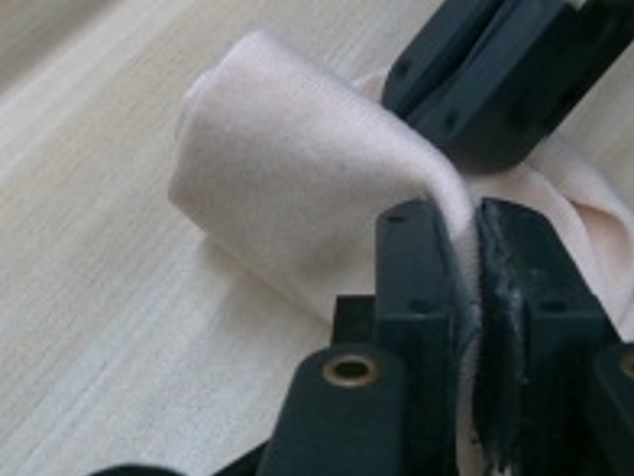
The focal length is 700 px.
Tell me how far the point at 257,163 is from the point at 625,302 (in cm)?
9.1

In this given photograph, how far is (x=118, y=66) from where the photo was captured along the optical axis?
190 mm

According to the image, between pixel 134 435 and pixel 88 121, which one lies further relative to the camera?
pixel 88 121

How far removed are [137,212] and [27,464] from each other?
58 mm

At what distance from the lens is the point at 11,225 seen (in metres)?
0.17

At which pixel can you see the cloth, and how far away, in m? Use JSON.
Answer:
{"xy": [283, 163], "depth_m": 0.101}

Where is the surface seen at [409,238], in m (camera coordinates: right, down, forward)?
(0.011, 0.000, 0.081)

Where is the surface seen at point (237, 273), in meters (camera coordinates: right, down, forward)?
(-0.017, 0.008, 0.162)

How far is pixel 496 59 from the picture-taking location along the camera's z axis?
0.12 meters

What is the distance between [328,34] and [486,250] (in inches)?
4.90

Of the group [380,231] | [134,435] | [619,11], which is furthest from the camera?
[134,435]

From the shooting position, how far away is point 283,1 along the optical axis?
0.20 meters

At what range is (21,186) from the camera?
17.4cm

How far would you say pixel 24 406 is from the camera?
151 millimetres

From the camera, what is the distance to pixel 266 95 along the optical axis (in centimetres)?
9.7

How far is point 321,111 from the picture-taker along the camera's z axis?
0.09 meters

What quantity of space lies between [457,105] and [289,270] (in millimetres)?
41

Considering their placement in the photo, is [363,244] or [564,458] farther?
[363,244]
